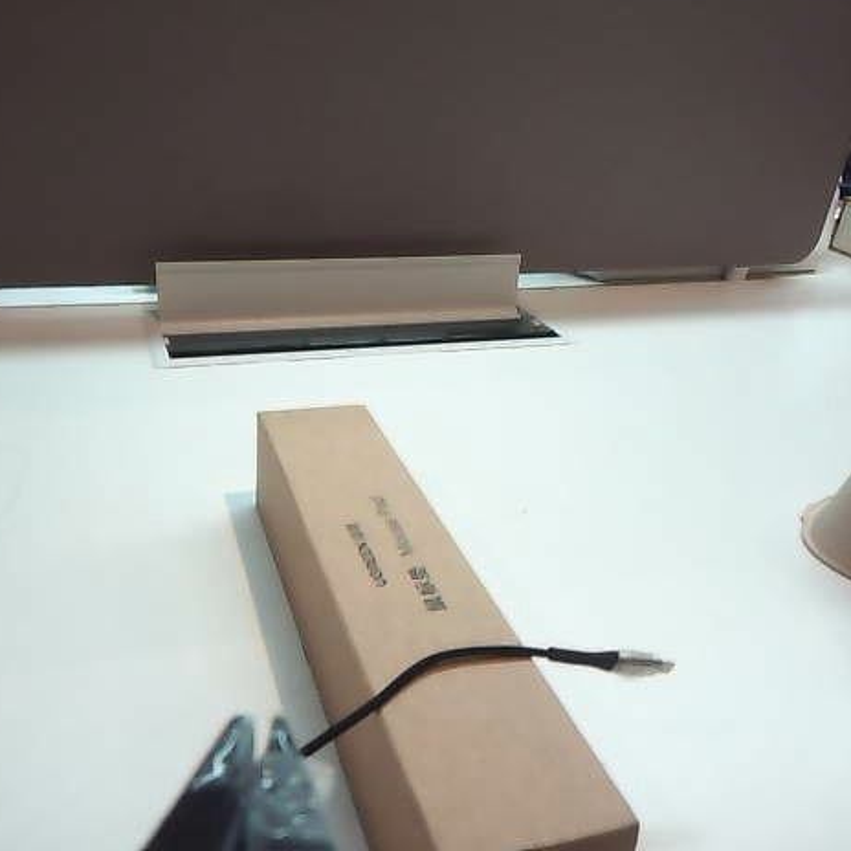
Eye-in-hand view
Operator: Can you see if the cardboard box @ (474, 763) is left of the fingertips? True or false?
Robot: False
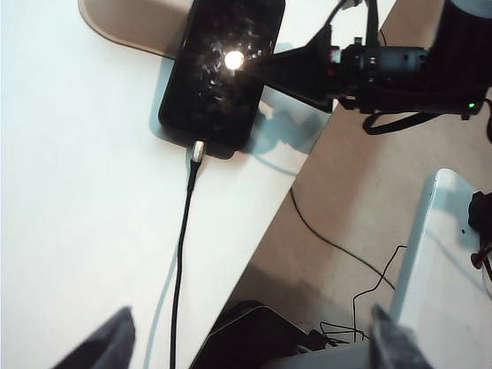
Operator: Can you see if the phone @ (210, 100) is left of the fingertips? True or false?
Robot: True
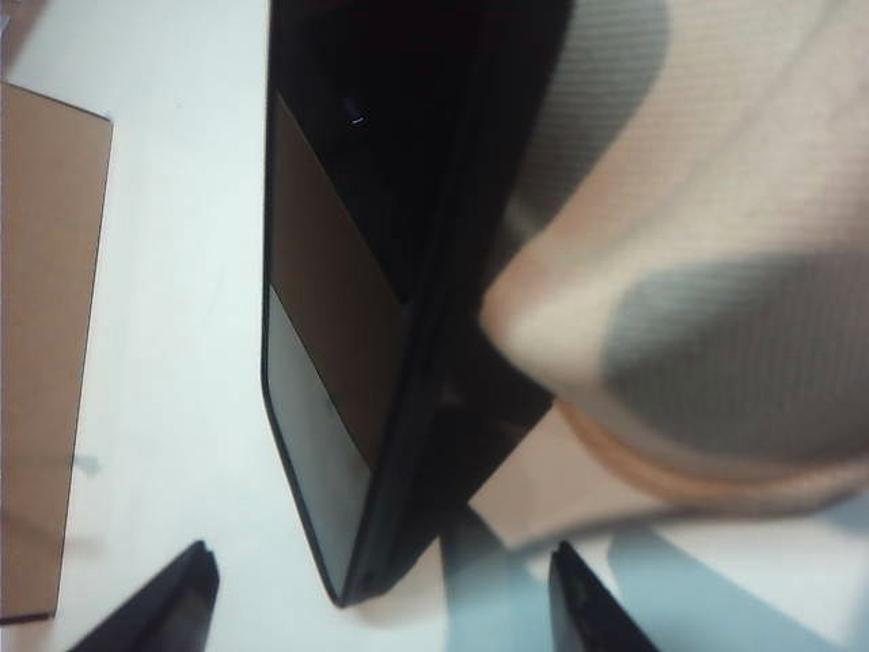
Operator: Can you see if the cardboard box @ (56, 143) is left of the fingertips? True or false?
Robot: True
